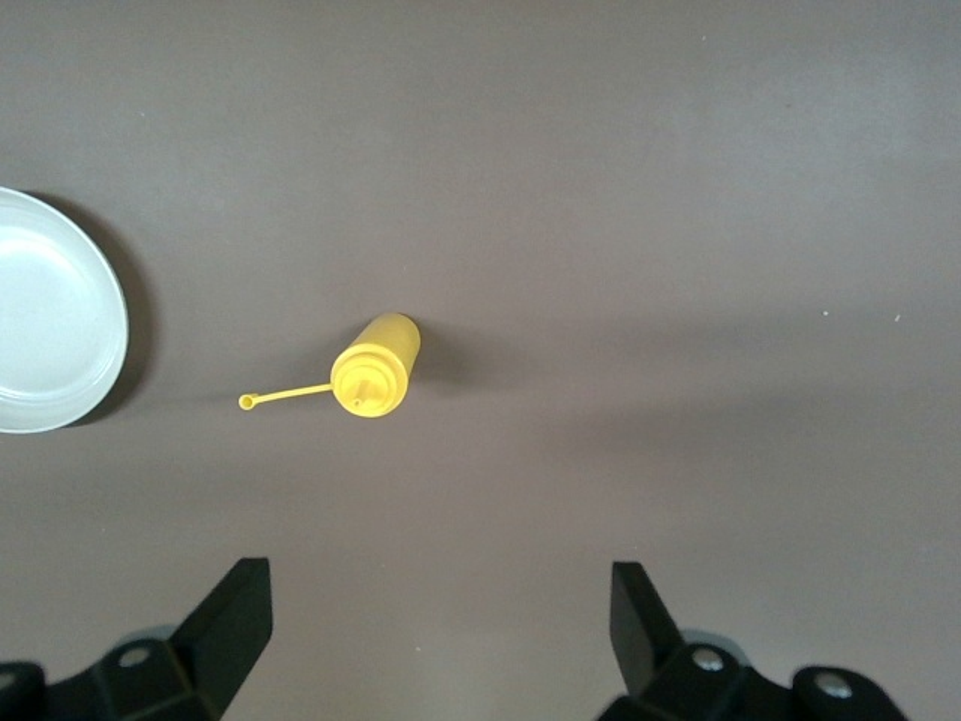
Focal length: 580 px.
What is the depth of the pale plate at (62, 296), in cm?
47.7
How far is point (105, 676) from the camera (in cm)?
10.0
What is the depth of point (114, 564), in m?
0.540
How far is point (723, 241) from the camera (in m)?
0.486
